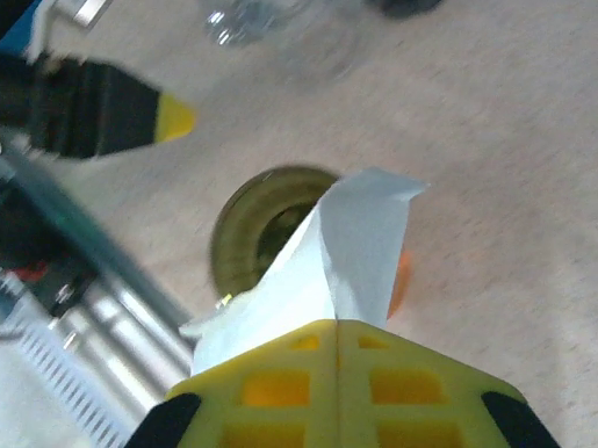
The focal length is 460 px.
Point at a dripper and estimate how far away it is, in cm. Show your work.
Pixel: (259, 222)
Endpoints: (211, 281), (301, 165)
Size in pixels = sqrt((301 - 211)^2 + (281 - 165)^2) = 147 px
Actual size: about 9.3 cm
Distance from the camera = focal length * actual size / size in pixels = 460 * 9.3 / 147 = 29.1 cm
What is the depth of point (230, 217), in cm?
28.9
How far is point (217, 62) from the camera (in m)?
0.54
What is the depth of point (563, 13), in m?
0.45
